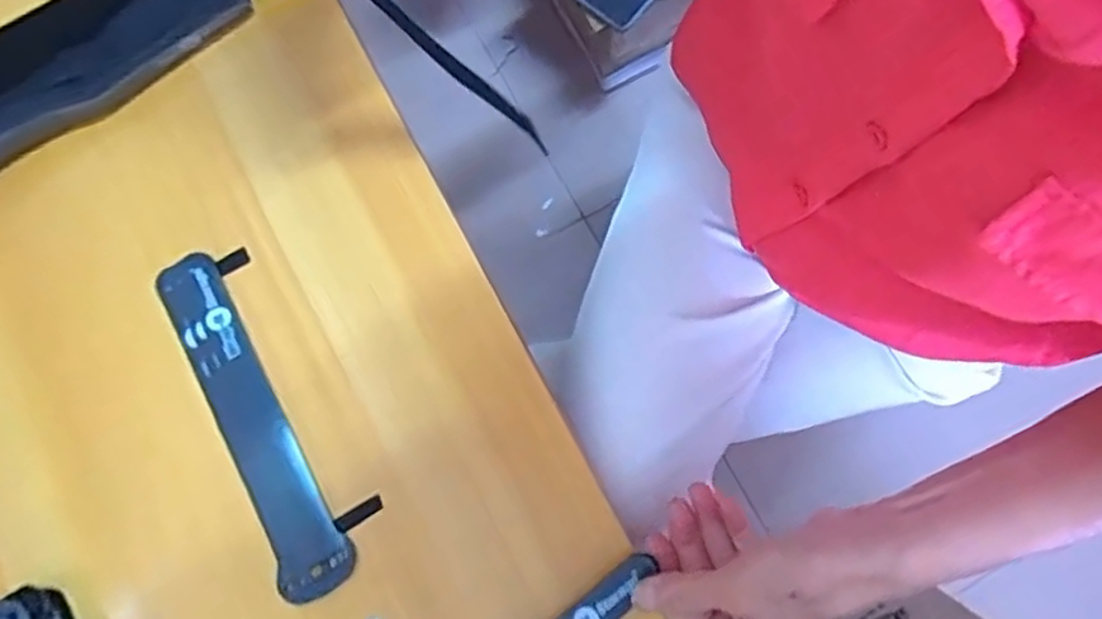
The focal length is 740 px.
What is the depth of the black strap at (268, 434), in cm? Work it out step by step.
Opposite edges: (197, 253), (335, 590)
Physical size ≈ 20.0 cm
Size in pixels = √((335 - 197)² + (590 - 253)²) = 364 px
Distance = focal length · physical size / size in pixels = 740 · 20.0 / 364 = 40.7 cm
